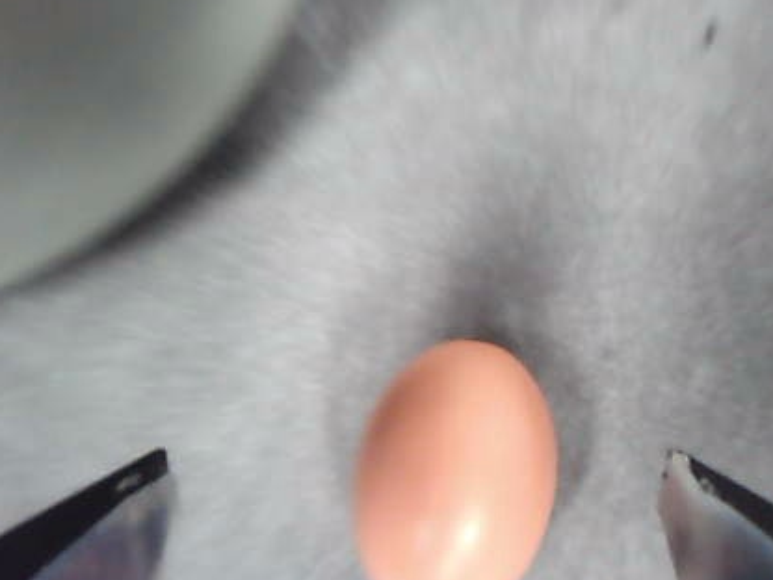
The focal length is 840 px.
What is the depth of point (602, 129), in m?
0.213
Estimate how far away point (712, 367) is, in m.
0.201
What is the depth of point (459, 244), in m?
0.213
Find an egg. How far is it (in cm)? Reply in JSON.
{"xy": [456, 469], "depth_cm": 16.1}
